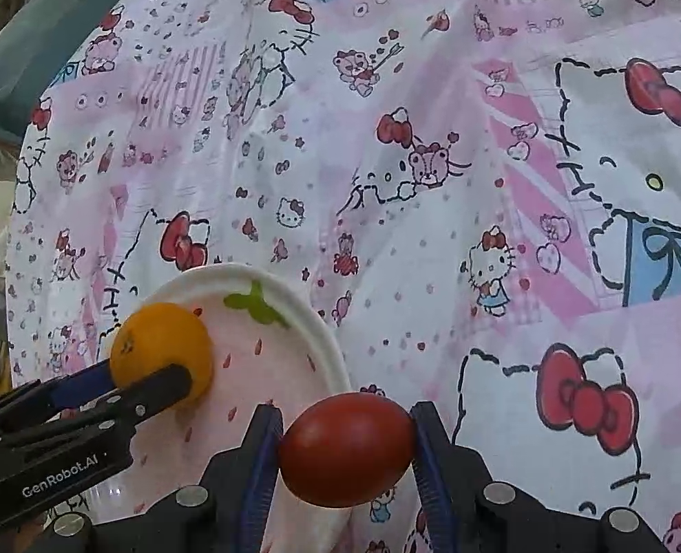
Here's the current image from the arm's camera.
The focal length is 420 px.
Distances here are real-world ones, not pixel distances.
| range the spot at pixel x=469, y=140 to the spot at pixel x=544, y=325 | 0.106 meters |
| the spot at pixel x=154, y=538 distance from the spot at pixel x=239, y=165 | 0.245 meters |
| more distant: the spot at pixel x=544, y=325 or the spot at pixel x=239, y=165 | the spot at pixel x=239, y=165 |
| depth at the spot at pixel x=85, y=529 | 0.060 meters |
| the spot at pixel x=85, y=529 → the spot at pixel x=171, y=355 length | 0.152 meters |
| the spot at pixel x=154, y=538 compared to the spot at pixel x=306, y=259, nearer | the spot at pixel x=154, y=538 |
